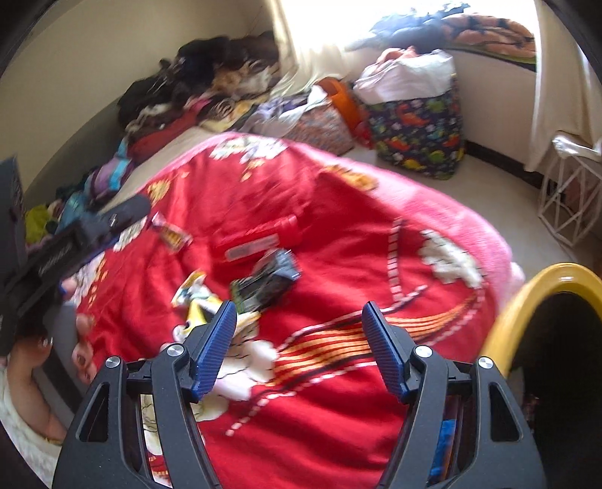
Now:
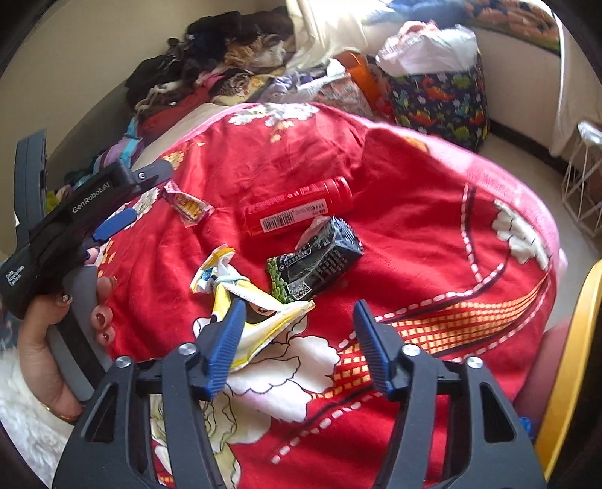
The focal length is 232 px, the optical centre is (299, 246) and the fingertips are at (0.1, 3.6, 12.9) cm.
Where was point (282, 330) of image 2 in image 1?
[236, 334]
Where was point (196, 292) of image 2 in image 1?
[176, 306]
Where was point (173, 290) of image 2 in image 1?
[158, 304]
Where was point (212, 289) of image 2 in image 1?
[187, 304]
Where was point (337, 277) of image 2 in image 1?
[279, 295]
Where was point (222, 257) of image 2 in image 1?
[196, 279]
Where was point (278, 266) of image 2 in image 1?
[238, 286]
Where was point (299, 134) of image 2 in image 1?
[265, 174]
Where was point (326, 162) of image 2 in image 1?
[283, 201]
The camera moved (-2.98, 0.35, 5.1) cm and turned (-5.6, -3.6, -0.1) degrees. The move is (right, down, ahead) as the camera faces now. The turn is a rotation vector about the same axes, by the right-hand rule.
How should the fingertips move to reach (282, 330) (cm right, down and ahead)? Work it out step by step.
Same point in image 1: (236, 334)
Lens distortion: too large to triangulate
Depth by eye ≈ 14.9 cm
Right of the camera ≈ -1.1 cm
Down from the camera ≈ 5.7 cm
Offset = (right, down, depth) - fingertips = (-1.1, 5.7, 14.9) - (0.1, 3.6, 12.9) = (-1.2, 2.1, 2.0) cm
If I closed now, would that point be between the fingertips? no
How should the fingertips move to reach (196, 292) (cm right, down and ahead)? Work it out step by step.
Same point in image 1: (176, 306)
Lens distortion: too large to triangulate
Depth by eye ≈ 17.7 cm
Right of the camera ≈ -8.6 cm
Down from the camera ≈ 3.8 cm
Offset = (right, down, depth) - fingertips = (-8.6, 3.8, 17.7) - (0.1, 3.6, 12.9) = (-8.7, 0.2, 4.8) cm
If I closed now, would that point be between the fingertips? no
